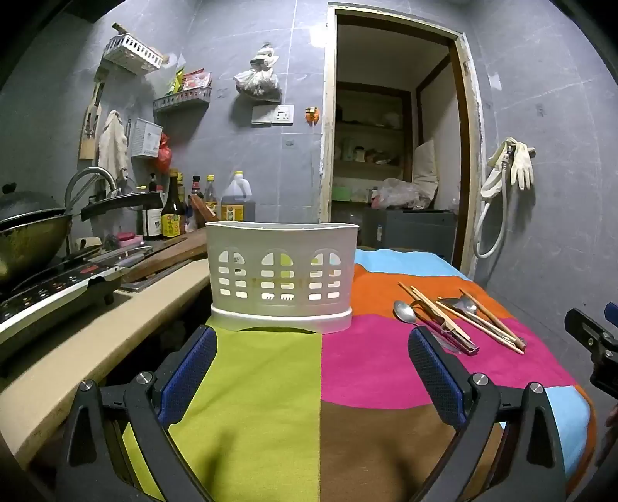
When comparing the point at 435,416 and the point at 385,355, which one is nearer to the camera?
the point at 435,416

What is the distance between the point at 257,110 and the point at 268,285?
2.833ft

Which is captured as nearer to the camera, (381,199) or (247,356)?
(247,356)

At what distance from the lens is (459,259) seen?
1.014 meters

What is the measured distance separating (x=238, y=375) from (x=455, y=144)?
66.16 inches

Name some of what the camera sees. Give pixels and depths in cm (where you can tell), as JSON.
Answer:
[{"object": "white slotted utensil basket", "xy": [281, 274], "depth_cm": 25.9}, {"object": "counter", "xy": [97, 340]}, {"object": "induction cooker", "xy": [50, 290]}]

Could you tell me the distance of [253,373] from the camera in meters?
0.197

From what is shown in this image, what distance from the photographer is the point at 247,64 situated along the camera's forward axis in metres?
0.757

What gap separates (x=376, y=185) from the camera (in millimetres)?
2116

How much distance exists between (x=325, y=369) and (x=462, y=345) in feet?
0.571

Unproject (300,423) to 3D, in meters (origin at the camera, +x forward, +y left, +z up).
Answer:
(0.145, 0.007, -0.120)

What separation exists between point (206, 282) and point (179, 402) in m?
0.399

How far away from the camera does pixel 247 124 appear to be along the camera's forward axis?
83.5cm

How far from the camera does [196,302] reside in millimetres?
399

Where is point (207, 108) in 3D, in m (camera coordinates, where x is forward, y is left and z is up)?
(0.817, 0.452, 0.671)

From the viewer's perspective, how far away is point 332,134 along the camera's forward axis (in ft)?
2.864

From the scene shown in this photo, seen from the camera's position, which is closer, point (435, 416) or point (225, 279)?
point (435, 416)

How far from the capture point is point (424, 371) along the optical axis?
8.9 cm
